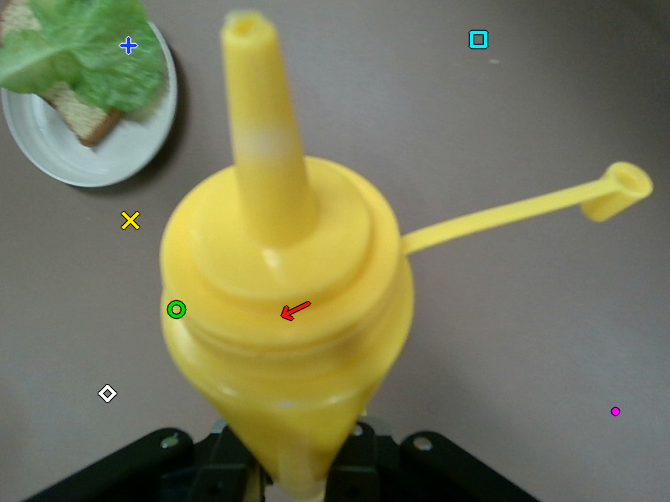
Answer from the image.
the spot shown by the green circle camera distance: 7 centimetres
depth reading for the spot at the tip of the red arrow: 7 centimetres
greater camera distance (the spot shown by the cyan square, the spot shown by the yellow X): the spot shown by the yellow X
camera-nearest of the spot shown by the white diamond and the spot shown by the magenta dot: the spot shown by the magenta dot
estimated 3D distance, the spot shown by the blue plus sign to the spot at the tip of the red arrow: 44 centimetres
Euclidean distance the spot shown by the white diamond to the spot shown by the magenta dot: 55 centimetres
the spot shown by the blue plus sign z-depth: 39 centimetres
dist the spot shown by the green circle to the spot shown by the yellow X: 44 centimetres
